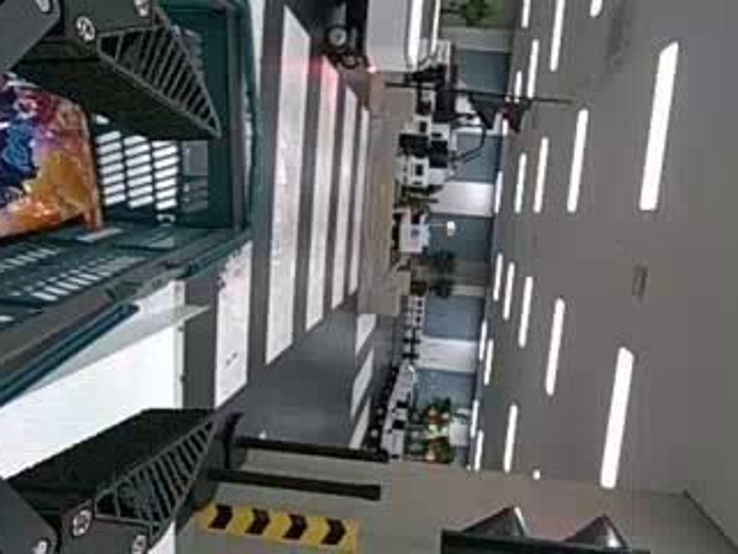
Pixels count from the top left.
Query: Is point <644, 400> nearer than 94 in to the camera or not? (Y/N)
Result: N
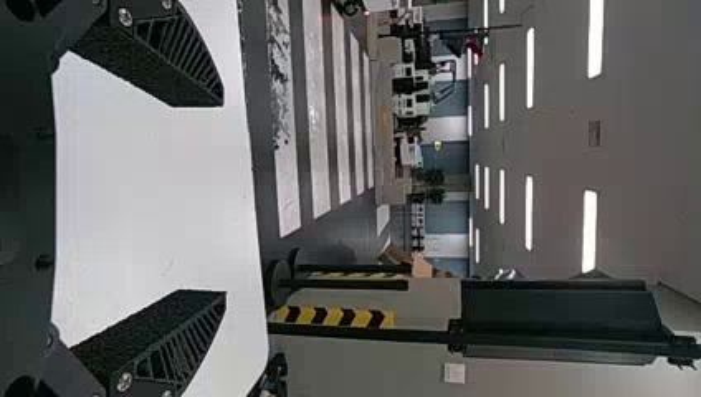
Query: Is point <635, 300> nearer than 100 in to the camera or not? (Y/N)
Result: Y
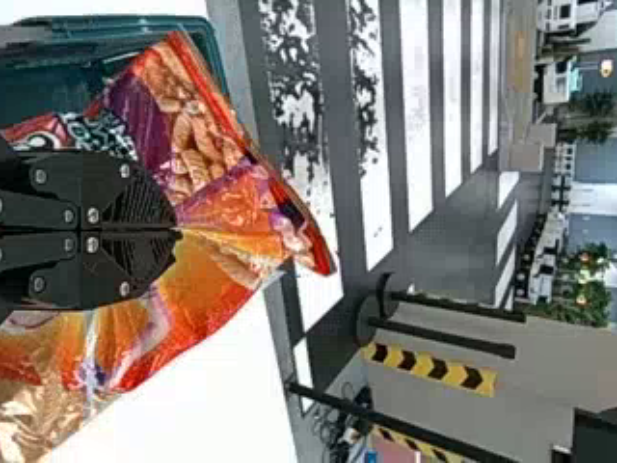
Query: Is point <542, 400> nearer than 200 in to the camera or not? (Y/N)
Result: Y
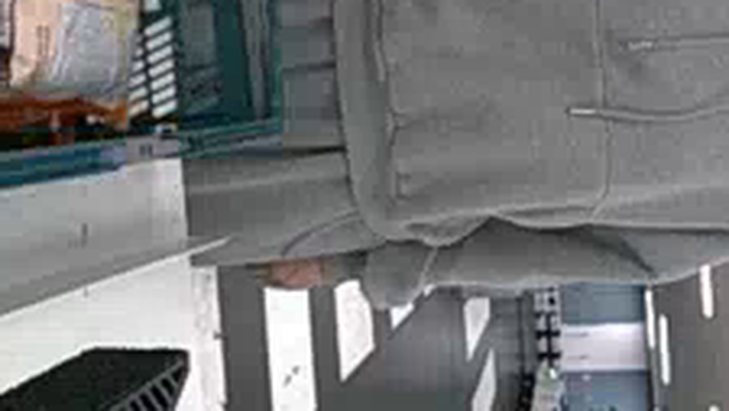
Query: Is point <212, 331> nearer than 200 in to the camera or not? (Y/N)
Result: Y
